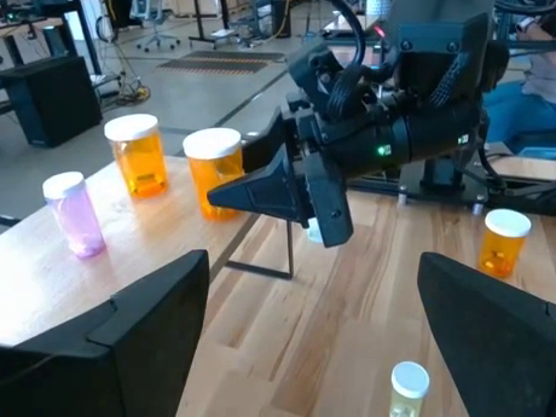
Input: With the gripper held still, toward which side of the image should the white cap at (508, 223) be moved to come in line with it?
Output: Left
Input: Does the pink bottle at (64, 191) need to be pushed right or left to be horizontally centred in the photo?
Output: Right
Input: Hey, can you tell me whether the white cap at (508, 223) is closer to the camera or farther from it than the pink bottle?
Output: Farther
